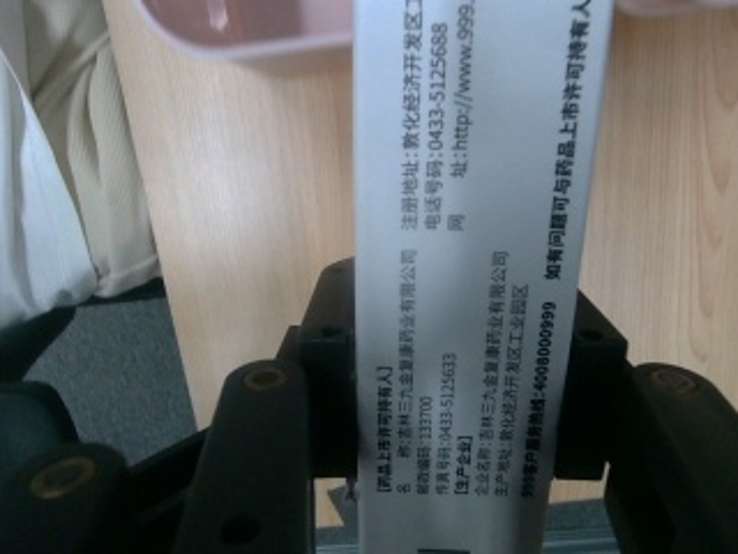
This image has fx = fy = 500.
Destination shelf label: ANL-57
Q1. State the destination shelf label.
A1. The destination shelf label is ANL-57.

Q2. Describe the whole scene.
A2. A black gripper holds a pale box printed with Chinese text above a light wood-grain table. Pink containers are partly visible at the top edge. On the left, part of a person in light-coloured clothing can be seen above a grey floor.

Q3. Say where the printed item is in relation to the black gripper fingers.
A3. It is held between the two black gripper fingers.

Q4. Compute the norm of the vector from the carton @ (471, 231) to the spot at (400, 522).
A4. 4.9 cm.

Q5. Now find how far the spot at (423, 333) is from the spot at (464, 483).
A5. 2.6 cm.

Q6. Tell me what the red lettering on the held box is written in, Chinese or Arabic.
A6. Chinese, but the lettering is black, not red.

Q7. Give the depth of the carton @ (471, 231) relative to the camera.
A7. 6.5 cm.

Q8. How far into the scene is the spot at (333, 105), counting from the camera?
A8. 28.4 cm.

